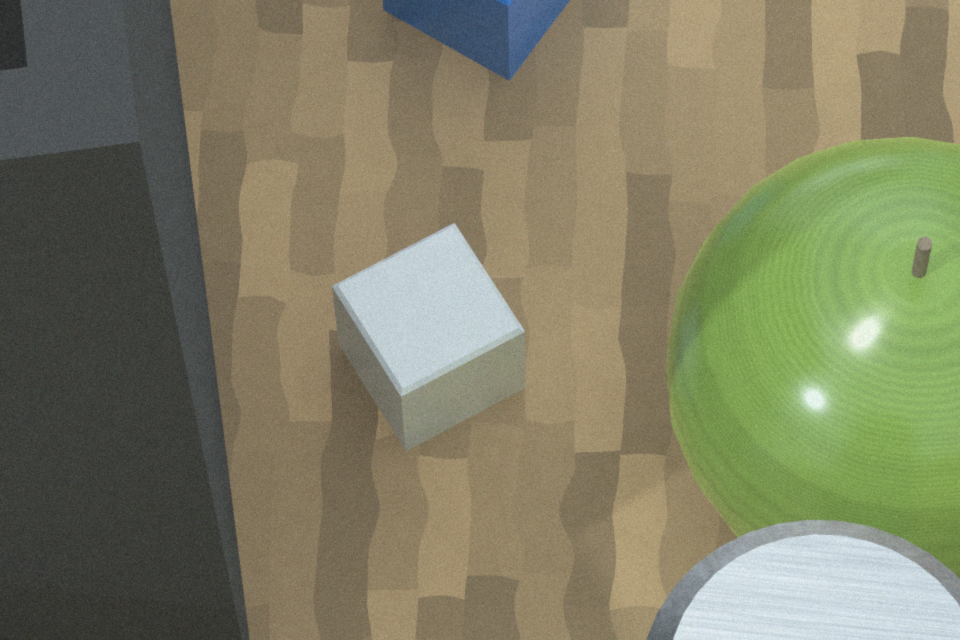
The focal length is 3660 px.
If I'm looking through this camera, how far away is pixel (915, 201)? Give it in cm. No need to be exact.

62 centimetres

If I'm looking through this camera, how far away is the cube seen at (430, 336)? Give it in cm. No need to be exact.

66 centimetres

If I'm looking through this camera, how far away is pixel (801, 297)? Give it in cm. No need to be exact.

61 centimetres

